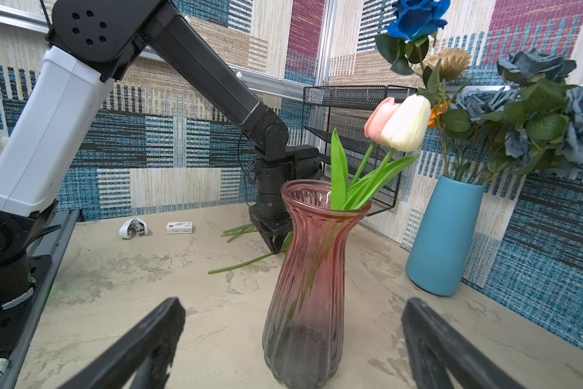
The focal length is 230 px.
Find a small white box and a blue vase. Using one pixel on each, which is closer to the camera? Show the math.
Small white box: at (175, 227), depth ≈ 56.2 cm
Blue vase: at (436, 262), depth ≈ 44.4 cm
Depths: 44.4 < 56.2
Closer to the camera: blue vase
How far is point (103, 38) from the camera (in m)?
0.25
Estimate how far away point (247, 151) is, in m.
0.82
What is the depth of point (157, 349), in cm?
8.0
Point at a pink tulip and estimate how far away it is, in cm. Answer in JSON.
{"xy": [370, 131], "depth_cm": 24.9}
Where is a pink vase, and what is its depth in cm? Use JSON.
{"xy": [304, 323], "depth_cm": 25.4}
